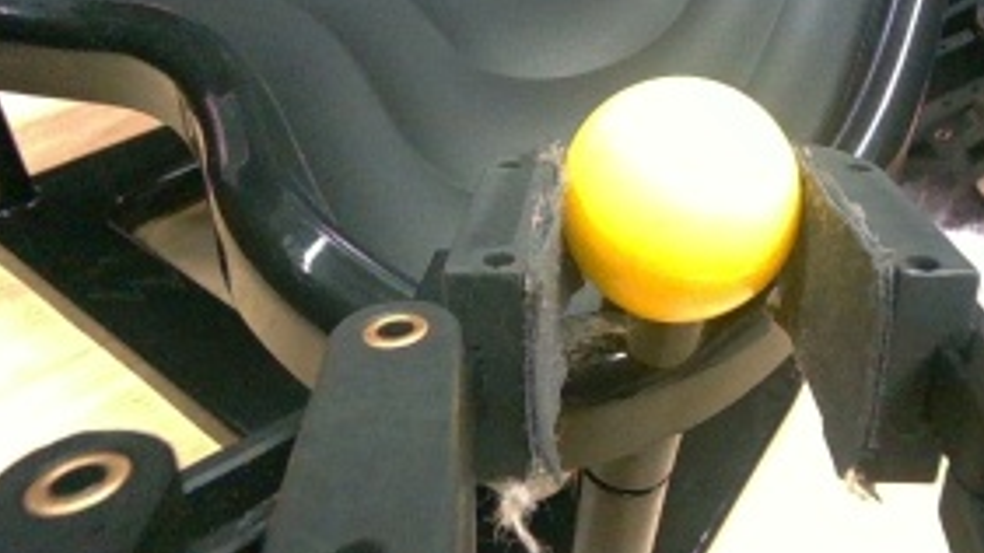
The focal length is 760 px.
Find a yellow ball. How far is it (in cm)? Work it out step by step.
Pixel: (681, 159)
Endpoints: (565, 199), (800, 199)
Size in the image = 800 - 565 = 235 px
Real size ≈ 2.9 cm
Distance = focal length × real size / size in the image = 760 × 2.9 / 235 = 9.4 cm
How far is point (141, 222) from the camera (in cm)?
27.7
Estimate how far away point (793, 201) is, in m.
0.094
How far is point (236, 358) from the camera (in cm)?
22.2
